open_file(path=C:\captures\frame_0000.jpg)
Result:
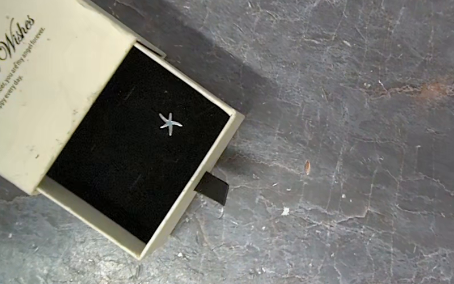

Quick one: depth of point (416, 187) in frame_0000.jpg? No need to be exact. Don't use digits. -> Nineteen centimetres.
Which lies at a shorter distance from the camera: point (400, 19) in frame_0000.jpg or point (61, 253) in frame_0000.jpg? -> Point (400, 19) in frame_0000.jpg.
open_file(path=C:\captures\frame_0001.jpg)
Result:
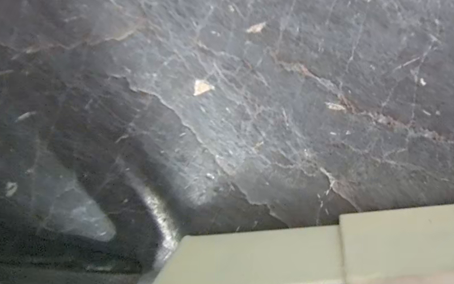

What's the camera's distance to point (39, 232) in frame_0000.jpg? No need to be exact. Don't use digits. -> Twenty-four centimetres.
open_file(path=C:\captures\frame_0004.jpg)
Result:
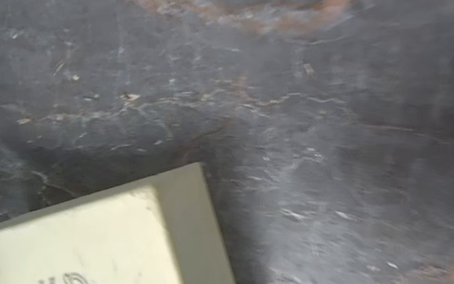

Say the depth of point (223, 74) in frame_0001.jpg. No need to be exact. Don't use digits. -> Twelve centimetres.
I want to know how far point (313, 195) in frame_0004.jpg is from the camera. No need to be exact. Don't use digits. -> Fifteen centimetres.
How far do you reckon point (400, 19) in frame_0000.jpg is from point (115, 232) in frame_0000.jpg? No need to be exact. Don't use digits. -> Eighteen centimetres.
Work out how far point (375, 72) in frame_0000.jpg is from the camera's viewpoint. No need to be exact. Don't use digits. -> Twenty centimetres.
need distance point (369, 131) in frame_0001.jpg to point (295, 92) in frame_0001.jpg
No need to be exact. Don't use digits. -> Three centimetres.
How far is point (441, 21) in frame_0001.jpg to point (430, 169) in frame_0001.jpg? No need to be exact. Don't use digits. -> Five centimetres.
